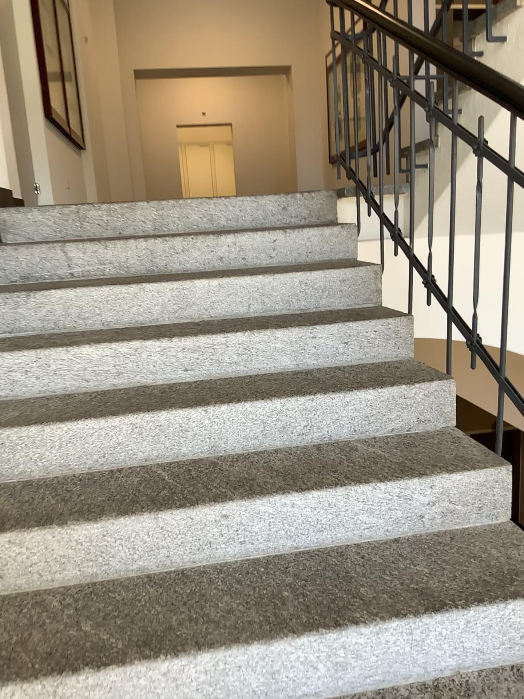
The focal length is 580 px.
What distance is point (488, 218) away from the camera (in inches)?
90.7

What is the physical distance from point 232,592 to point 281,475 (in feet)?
1.12

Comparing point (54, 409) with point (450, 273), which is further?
point (450, 273)

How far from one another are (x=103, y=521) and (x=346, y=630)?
597mm

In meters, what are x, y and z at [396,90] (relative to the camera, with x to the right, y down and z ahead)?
(0.49, -0.91, 2.11)

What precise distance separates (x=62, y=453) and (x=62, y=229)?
1.33m

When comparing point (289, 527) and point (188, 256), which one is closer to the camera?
point (289, 527)

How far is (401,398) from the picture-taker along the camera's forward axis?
1758 millimetres

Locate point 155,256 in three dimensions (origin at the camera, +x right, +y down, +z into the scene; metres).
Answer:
(-0.44, -0.36, 2.43)

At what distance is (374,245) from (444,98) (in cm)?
75

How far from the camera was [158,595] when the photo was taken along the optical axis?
1.31 meters

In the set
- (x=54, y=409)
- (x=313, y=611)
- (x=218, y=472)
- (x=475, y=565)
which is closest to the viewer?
(x=313, y=611)

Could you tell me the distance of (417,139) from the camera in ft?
8.19

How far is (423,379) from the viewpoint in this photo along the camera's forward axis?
181cm

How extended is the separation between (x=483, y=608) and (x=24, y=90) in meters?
3.45

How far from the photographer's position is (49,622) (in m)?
1.24

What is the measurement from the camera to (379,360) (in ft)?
6.53

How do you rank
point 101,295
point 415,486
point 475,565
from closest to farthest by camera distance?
1. point 475,565
2. point 415,486
3. point 101,295

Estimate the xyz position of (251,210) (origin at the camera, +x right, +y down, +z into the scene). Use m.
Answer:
(-0.05, -0.61, 2.71)

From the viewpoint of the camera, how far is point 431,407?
5.82ft

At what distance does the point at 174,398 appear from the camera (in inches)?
68.4

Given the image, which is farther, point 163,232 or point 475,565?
point 163,232

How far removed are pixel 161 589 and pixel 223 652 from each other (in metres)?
0.24
